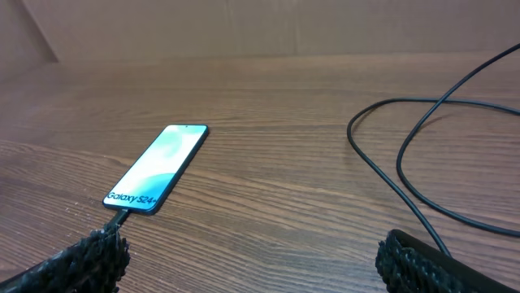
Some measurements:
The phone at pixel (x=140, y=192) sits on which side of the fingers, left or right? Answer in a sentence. Relative to my fingers, the phone at pixel (x=140, y=192) is on my left.
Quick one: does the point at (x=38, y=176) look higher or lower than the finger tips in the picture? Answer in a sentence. In the picture, the point at (x=38, y=176) appears higher than the finger tips.
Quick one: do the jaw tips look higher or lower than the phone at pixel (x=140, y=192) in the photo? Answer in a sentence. The jaw tips are lower in the photo.
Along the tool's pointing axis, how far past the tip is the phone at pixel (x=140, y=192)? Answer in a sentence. Counting only the direction the gripper points, the phone at pixel (x=140, y=192) is ahead of the jaw tips by 18.2 centimeters.
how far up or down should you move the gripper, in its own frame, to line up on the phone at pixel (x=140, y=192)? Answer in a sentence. For the arm to point straight at the phone at pixel (x=140, y=192), its up/down shift in the gripper frame is 10.6 centimeters down.
